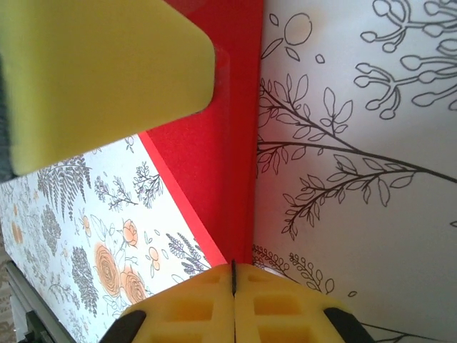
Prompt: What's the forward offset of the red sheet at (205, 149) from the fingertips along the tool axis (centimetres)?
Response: 2.2 cm

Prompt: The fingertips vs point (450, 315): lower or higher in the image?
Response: higher

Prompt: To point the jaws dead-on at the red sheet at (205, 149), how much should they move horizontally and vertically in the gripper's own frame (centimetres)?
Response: 1.0 cm to the left / 3.7 cm up

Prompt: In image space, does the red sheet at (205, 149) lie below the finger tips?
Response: no

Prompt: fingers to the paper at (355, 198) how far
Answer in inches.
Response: 1.8 in

